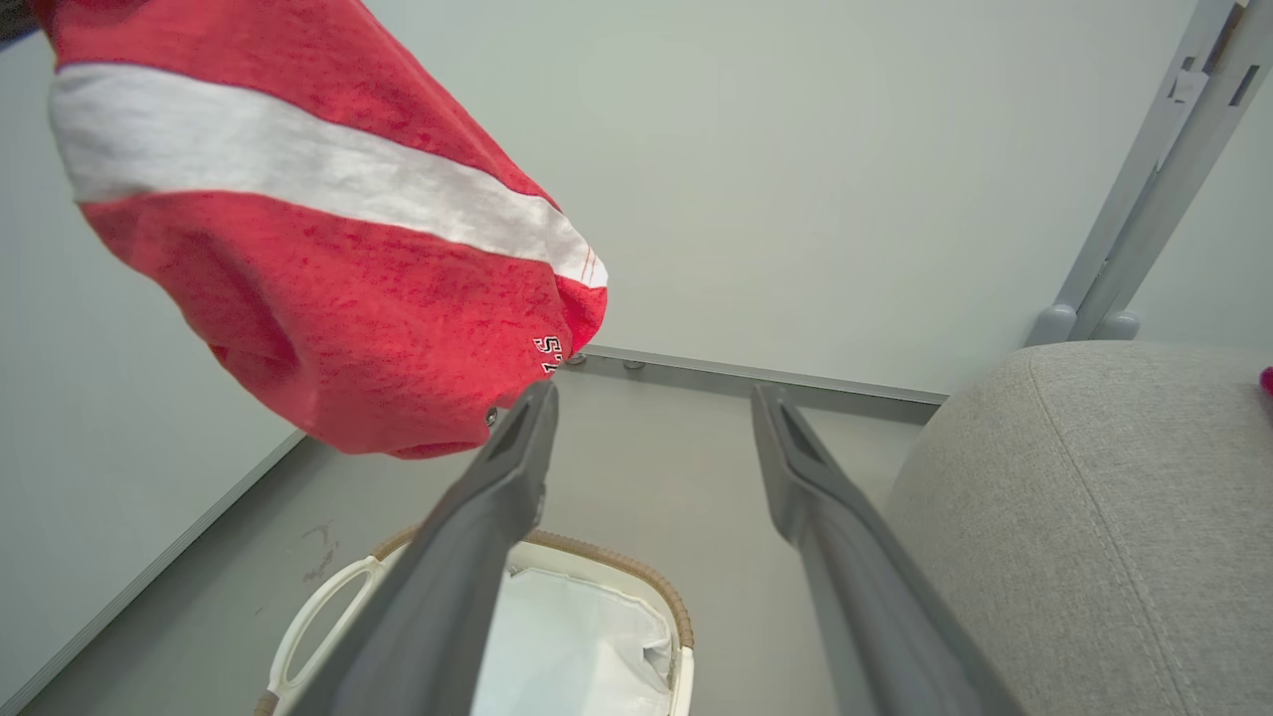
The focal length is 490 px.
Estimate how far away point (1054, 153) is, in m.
0.473
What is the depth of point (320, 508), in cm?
64.3
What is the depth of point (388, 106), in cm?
16.1
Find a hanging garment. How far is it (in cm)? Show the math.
Position in the image: (329, 278)
Opposite edges: (174, 301), (420, 63)
Size in the image = sqrt((420 - 174)^2 + (301 - 63)^2) = 342 px
Physical size ≈ 10.8 cm
Depth = focal length * physical size / size in the image = 490 * 10.8 / 342 = 15.5 cm
